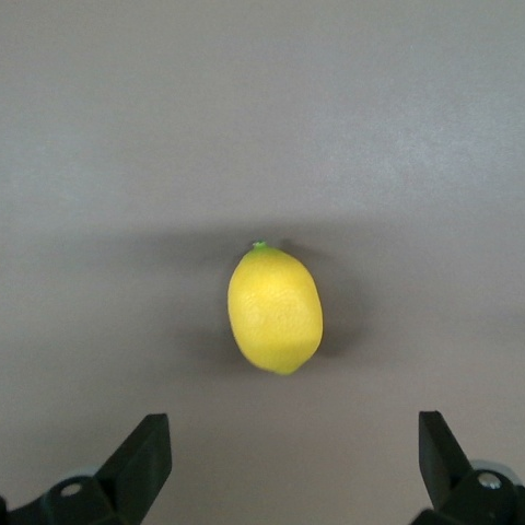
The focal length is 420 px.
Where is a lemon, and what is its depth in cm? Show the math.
Pixel: (275, 314)
Opposite edges: (249, 361), (299, 262)
Span in the image = √((299 - 249)² + (361 - 262)²) = 111 px
Real span ≈ 7.4 cm
Depth = focal length × real span / span in the image = 420 × 7.4 / 111 = 28.0 cm
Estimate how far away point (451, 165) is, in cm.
29.9
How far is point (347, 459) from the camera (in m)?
0.343
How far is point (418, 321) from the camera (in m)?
0.320
